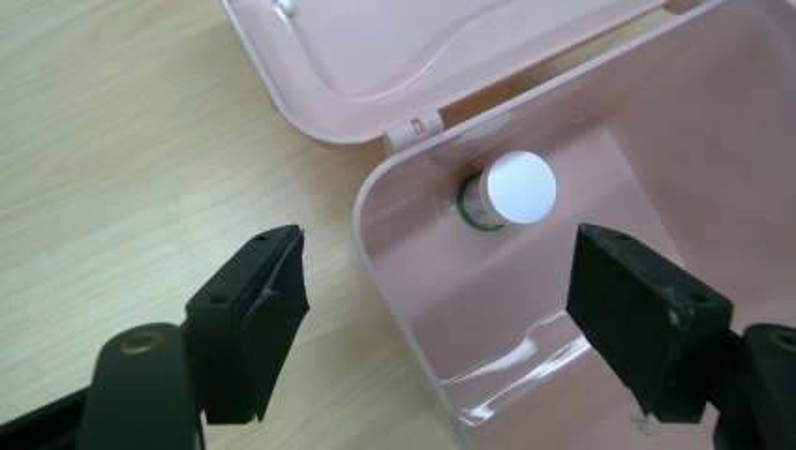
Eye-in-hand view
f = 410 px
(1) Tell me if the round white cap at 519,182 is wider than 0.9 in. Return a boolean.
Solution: true
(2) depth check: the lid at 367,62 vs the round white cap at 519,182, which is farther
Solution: the round white cap
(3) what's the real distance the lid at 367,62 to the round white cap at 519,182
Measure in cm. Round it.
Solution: 10 cm
